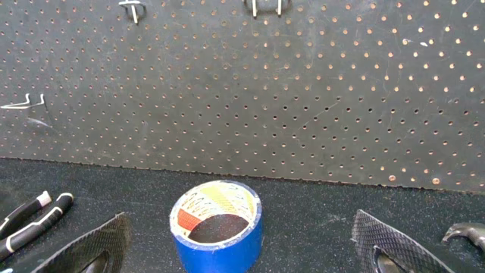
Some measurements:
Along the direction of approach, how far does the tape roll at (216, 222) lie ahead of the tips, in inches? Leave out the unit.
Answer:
5.5
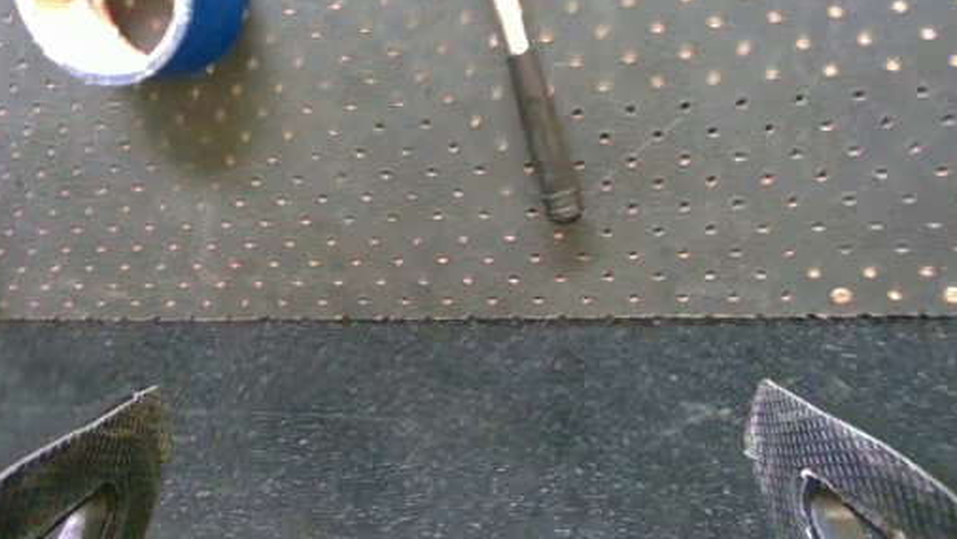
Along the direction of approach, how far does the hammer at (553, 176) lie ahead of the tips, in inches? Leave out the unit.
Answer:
8.2
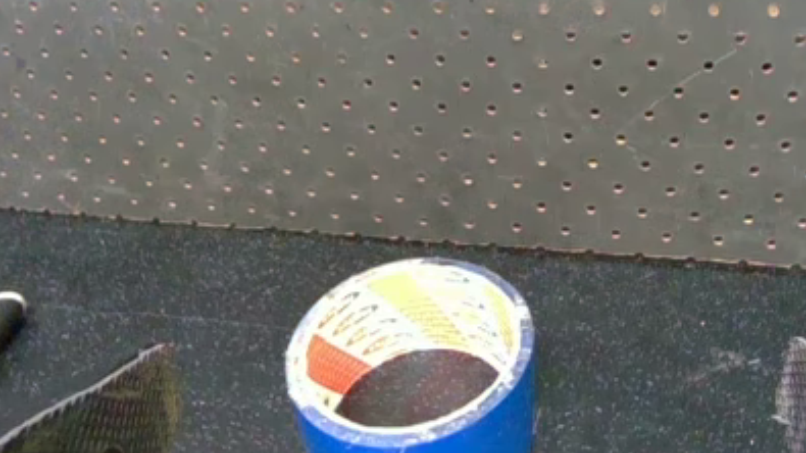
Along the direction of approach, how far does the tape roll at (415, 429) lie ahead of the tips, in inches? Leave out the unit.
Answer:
2.8
